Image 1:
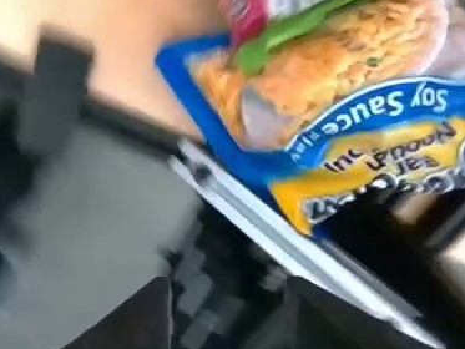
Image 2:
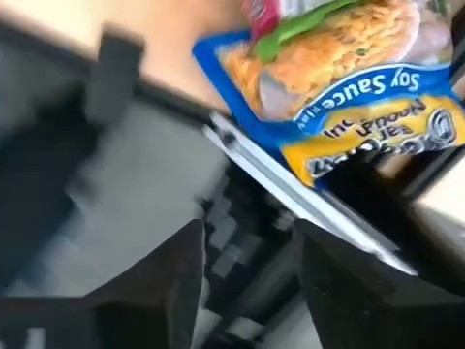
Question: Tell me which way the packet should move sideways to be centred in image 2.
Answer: left

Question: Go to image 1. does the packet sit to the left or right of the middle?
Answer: right

